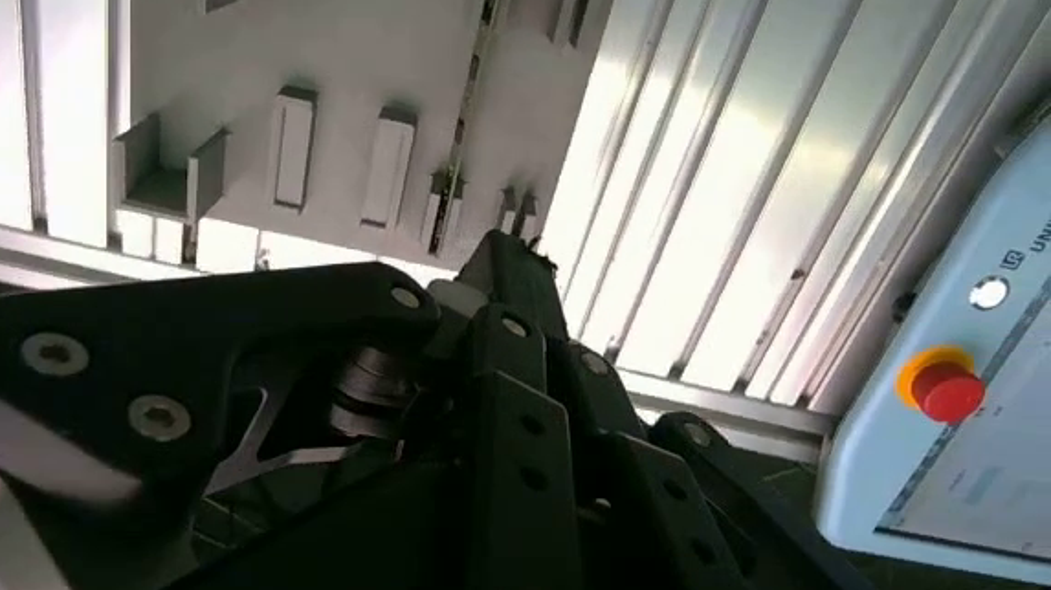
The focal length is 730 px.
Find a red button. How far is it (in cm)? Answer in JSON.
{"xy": [947, 391], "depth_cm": 34.5}
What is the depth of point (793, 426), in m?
0.432
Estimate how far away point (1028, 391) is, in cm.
36.9
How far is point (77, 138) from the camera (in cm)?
36.0
